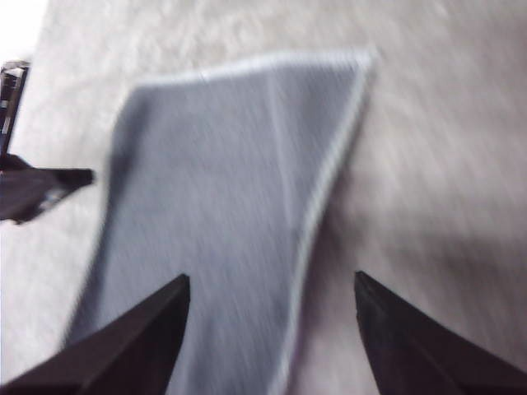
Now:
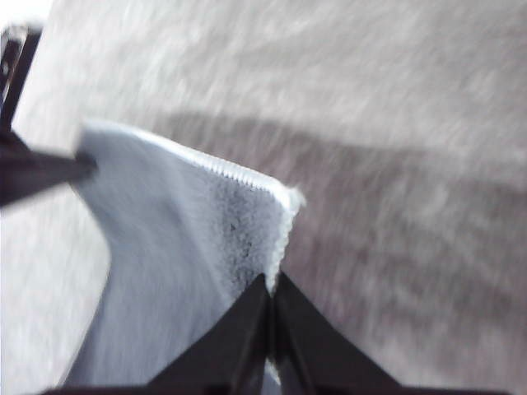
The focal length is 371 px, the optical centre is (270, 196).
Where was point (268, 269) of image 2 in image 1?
moved
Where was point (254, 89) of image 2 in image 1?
[223, 34]
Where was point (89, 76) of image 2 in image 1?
[77, 76]
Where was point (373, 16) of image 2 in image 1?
out of view
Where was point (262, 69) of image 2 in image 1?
[228, 14]
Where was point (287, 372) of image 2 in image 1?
on the gripper
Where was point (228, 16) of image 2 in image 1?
out of view
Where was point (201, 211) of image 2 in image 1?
moved
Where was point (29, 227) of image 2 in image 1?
[30, 231]
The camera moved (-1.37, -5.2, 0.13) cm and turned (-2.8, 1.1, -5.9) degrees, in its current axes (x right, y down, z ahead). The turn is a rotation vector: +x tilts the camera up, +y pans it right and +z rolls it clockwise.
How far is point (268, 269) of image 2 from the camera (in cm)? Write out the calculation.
In image 1: it moved, so can't triangulate
Depth ≈ 12.8 cm
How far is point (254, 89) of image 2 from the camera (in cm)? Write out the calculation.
In image 1: (223, 34)
Lens distortion: small
Corrected for the turn = (223, 34) rotated by (2.8, -1.1, 5.9) degrees = (233, 7)
Disparity in y = 7 - 89 = -82 px
Pixels from centre = 7 - 196 = -189 px
Depth = (focal length · move down - pixels from centre · move ahead) / disparity = (371 · (-5.2) - (-189) · 0.13) / (-82) = (-1929.2 - (-24.57)) / (-82) = -1904.63 / (-82) = 23.2 cm
